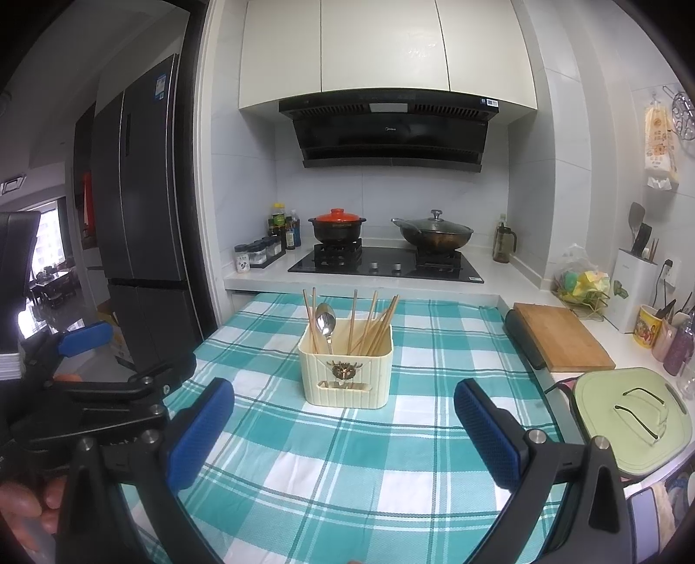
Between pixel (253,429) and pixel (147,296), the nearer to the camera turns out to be pixel (253,429).
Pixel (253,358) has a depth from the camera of 0.61 m.
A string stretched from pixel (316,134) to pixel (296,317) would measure 0.84 m.
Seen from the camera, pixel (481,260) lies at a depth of 1.13 m.
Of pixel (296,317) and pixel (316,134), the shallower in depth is pixel (296,317).
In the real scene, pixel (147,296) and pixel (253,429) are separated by 1.06 m, point to point.
